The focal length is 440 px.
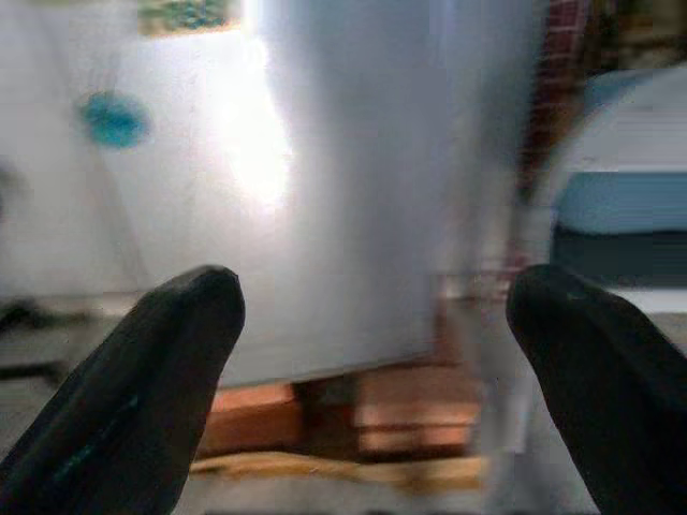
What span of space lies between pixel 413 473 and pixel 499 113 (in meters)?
0.76

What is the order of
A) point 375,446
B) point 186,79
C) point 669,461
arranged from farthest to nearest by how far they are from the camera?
point 375,446, point 186,79, point 669,461

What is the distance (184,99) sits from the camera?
0.52 meters

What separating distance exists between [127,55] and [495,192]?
0.82m

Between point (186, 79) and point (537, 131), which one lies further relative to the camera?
point (537, 131)

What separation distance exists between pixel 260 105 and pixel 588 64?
0.74m

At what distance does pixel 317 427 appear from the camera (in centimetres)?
92.9

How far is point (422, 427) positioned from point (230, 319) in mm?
784

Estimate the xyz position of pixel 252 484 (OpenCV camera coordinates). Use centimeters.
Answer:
(-18.6, 44.8, 86.4)

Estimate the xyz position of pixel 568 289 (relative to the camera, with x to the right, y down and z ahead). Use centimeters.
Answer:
(4.3, 0.6, 8.4)

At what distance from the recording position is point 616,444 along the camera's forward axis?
68 mm

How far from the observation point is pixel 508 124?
3.149 ft

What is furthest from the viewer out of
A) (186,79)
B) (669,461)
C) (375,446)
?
(375,446)

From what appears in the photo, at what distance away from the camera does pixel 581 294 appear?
8.1 cm

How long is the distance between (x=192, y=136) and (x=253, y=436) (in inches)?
24.01

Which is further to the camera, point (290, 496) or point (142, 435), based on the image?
point (290, 496)

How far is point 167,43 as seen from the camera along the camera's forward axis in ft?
1.59

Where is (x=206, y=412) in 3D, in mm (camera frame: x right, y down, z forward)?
(-28, 31, 88)

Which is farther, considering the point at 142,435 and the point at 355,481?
the point at 355,481

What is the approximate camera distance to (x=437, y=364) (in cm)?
84.7

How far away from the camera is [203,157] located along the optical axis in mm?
561

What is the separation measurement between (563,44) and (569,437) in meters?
1.01

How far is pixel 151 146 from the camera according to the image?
55.3cm
